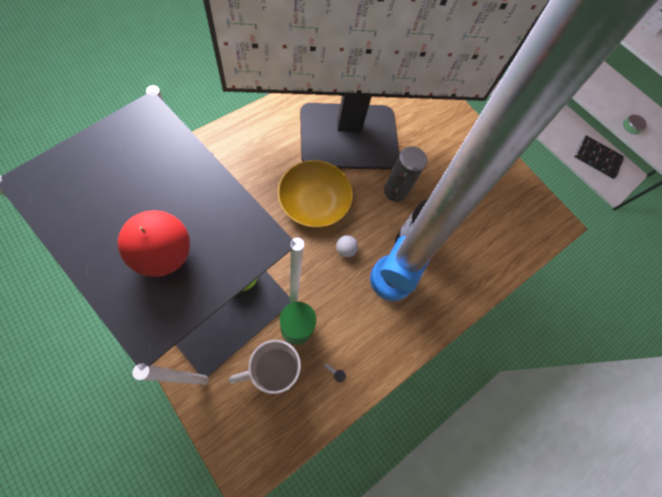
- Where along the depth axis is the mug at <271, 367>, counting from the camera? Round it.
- Approx. 68cm.
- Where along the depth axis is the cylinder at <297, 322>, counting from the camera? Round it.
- Approx. 63cm.
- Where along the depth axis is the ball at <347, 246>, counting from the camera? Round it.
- Approx. 74cm.
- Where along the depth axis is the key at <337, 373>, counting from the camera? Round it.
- Approx. 69cm.
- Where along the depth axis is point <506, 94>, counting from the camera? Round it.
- Approx. 29cm.
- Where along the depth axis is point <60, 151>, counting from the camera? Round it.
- Approx. 45cm.
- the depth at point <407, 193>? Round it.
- Approx. 80cm.
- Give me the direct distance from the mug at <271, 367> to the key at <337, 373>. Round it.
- Approx. 12cm.
